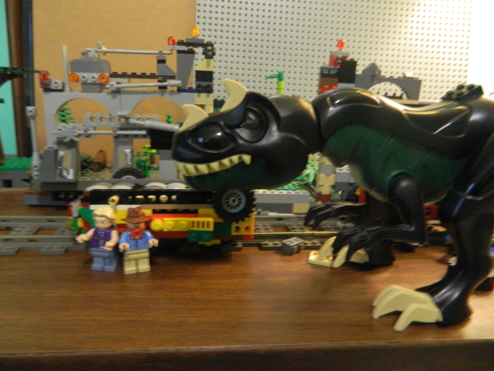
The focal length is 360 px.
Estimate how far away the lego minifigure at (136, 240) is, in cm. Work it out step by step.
Edge pixels: (133, 207), (142, 272)
Actual size: about 4.1 cm
Size in the image = sqrt((142 - 133)^2 + (272 - 207)^2) = 66 px
Distance from the camera = focal length * actual size / size in the image = 360 * 4.1 / 66 = 22.4 cm
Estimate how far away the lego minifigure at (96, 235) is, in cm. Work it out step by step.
Edge pixels: (98, 207), (96, 270)
Actual size: about 4.0 cm
Size in the image = sqrt((98 - 96)^2 + (270 - 207)^2) = 63 px
Distance from the camera = focal length * actual size / size in the image = 360 * 4.0 / 63 = 22.9 cm
